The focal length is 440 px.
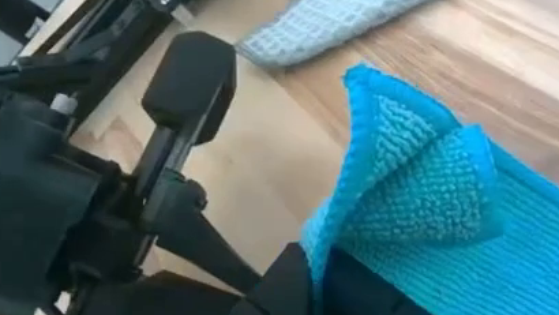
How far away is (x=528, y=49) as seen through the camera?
0.687 ft

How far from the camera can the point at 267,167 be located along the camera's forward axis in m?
0.258

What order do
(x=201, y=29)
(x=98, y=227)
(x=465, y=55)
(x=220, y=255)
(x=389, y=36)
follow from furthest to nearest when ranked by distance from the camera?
(x=201, y=29) > (x=389, y=36) > (x=465, y=55) > (x=220, y=255) > (x=98, y=227)

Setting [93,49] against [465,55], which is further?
[93,49]

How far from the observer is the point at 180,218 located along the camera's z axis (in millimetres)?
175

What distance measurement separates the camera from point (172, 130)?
18.5cm

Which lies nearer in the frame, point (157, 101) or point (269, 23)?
point (157, 101)

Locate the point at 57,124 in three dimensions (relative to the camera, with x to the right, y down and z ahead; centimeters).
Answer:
(-6.6, -1.0, 13.0)

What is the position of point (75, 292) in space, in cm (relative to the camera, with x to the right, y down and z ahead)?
(-7.8, 5.2, 16.4)

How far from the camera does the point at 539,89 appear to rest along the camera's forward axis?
200 mm

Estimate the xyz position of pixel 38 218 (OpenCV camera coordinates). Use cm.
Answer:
(-6.8, 1.7, 12.2)

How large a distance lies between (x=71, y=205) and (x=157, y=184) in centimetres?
5.4

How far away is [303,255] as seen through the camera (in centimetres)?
9.5

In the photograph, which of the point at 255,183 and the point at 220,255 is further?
the point at 255,183

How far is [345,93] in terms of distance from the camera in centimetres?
25.0

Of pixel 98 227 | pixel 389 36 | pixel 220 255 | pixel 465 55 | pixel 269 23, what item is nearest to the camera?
pixel 98 227

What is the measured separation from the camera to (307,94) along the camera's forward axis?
0.264 m

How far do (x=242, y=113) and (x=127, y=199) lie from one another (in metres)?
0.122

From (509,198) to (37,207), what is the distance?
0.167 metres

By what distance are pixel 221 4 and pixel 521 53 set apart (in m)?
0.211

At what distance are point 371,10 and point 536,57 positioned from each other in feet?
0.289

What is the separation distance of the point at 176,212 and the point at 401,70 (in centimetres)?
14.0

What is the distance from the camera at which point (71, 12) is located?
1.489 feet
